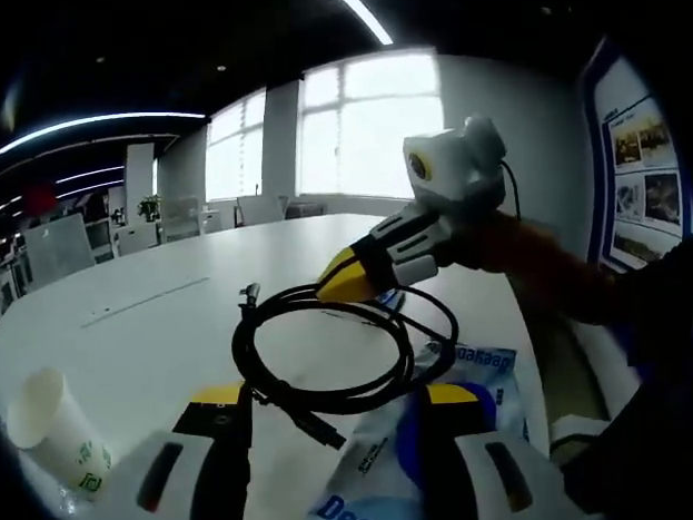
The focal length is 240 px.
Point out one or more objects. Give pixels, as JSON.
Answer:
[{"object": "cup", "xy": [55, 432]}, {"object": "black cable coil", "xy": [322, 354]}]

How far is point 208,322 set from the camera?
0.896 ft

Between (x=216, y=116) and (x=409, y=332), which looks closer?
(x=409, y=332)

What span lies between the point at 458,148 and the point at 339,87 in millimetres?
2989

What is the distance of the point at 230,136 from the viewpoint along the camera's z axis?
11.233ft

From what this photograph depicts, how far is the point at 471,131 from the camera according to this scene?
0.453 feet

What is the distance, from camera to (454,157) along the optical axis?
0.148 metres

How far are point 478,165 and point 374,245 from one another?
0.110 m

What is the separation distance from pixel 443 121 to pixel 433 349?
7.679ft

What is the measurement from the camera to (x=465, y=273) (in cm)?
51.2

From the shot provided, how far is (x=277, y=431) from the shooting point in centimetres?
13.5

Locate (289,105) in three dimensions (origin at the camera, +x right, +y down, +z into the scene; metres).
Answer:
(-0.747, -2.122, 2.648)

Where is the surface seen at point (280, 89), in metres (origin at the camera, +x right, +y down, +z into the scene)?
(-0.912, -2.474, 2.653)

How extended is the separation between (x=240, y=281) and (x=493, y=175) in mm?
432

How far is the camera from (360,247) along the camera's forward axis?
0.666ft

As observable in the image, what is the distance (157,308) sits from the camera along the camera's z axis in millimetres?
287

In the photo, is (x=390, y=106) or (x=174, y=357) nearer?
(x=174, y=357)

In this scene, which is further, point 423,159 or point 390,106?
point 390,106
